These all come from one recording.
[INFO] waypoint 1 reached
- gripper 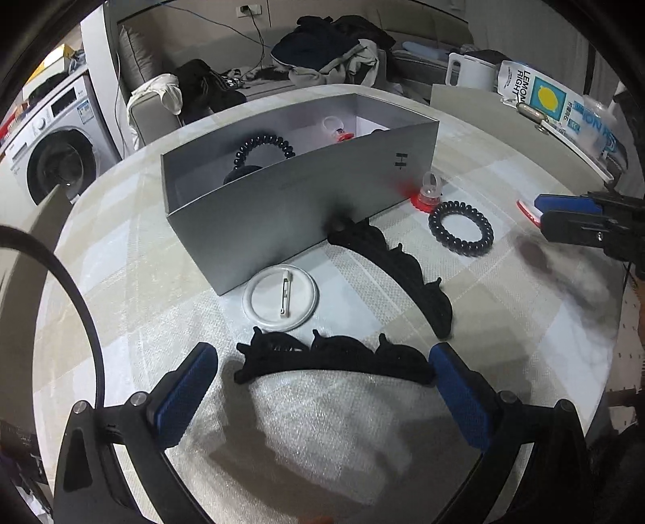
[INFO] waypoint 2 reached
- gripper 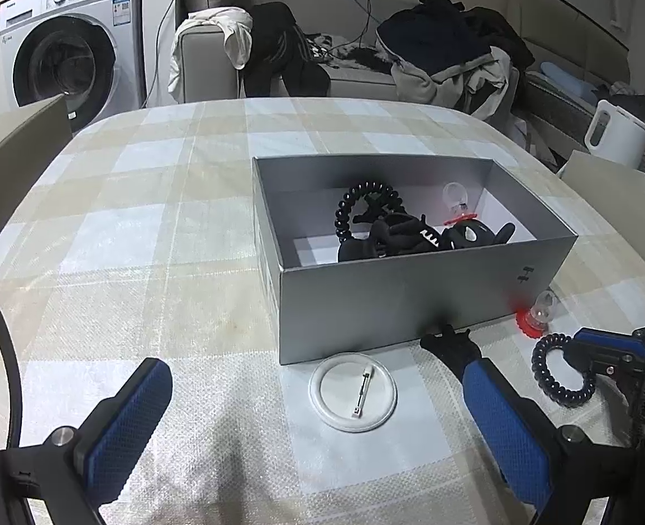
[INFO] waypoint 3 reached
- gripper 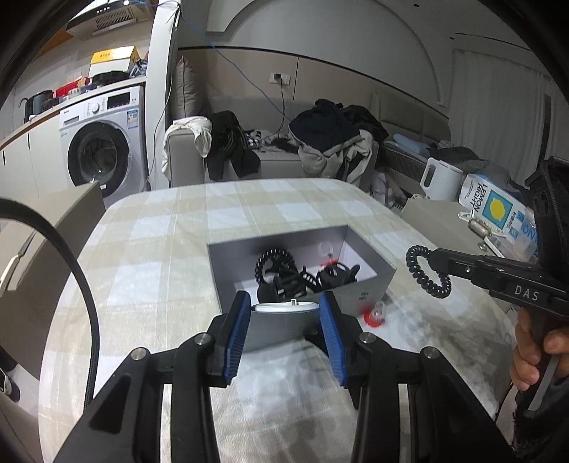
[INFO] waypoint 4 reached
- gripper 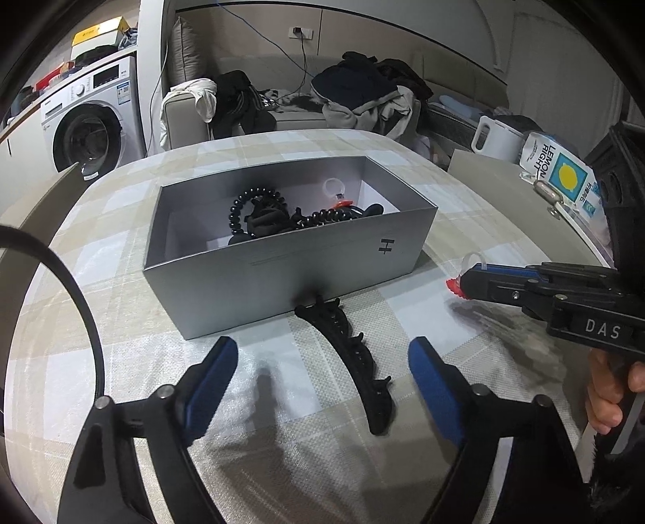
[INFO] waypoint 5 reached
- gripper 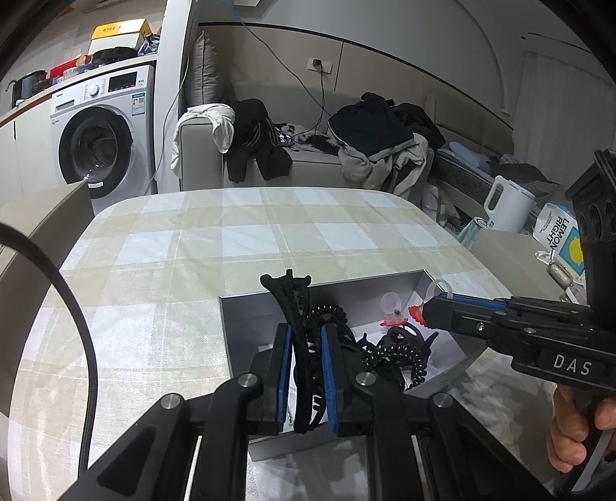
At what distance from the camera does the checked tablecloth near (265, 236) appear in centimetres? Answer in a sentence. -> Seen from the camera, the checked tablecloth near (265, 236) lies at a depth of 34.5 centimeters.
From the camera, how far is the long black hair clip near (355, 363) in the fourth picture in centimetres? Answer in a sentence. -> The long black hair clip near (355, 363) in the fourth picture is at a depth of 13.2 centimeters.
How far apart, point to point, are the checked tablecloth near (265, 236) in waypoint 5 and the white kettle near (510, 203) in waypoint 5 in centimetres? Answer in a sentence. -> In the real scene, the checked tablecloth near (265, 236) in waypoint 5 and the white kettle near (510, 203) in waypoint 5 are separated by 89.4 centimeters, point to point.
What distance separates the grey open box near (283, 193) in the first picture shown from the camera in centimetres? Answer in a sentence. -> The distance between the lens and the grey open box near (283, 193) in the first picture shown is 11.7 centimeters.
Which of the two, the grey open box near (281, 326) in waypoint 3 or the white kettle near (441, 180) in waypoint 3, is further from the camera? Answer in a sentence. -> Depth comparison of the grey open box near (281, 326) in waypoint 3 and the white kettle near (441, 180) in waypoint 3: the farther is the white kettle.
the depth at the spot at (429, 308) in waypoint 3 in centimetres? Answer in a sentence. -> The camera's distance to the spot at (429, 308) in waypoint 3 comes out to 24.6 centimeters.
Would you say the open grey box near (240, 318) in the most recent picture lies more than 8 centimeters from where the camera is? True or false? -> True
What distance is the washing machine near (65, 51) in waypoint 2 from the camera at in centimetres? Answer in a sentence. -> The depth at the washing machine near (65, 51) in waypoint 2 is 83.5 centimeters.
